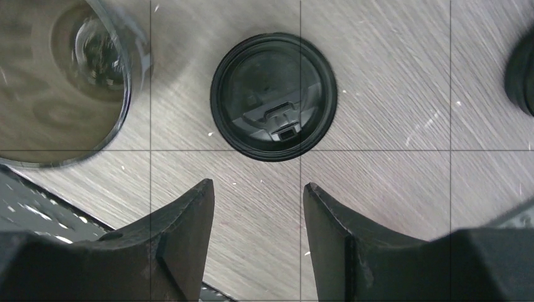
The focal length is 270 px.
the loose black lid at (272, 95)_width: 9.7 cm
